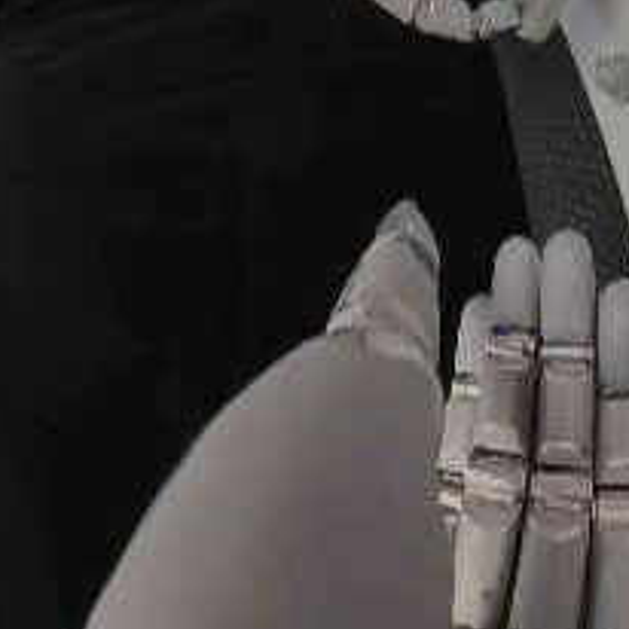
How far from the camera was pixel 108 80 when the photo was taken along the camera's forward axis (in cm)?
108.5

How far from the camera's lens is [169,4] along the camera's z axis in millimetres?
1200

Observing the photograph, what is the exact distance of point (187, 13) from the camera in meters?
1.154

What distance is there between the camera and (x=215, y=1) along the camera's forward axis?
1154 millimetres

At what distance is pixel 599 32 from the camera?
0.198 m

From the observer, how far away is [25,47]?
130.9cm

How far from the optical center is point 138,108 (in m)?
0.998

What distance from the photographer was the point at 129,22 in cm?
120.3
